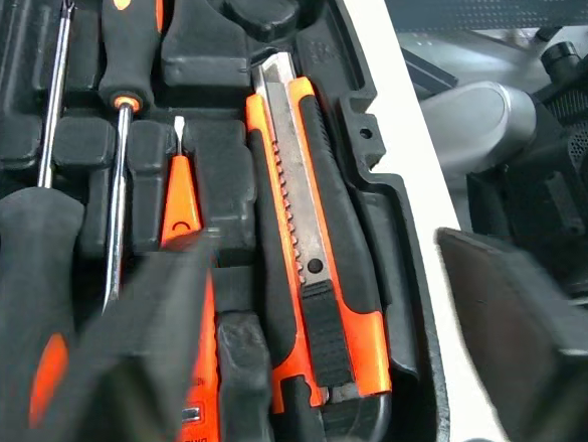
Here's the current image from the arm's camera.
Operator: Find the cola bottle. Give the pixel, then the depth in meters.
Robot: I'd need a view that shows the cola bottle, and this one doesn't.
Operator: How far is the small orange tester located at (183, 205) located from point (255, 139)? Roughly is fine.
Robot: 0.04 m
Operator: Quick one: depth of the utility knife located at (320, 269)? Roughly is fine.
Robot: 0.13 m
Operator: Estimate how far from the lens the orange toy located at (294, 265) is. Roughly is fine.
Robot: No orange toy in view, so I can't say.
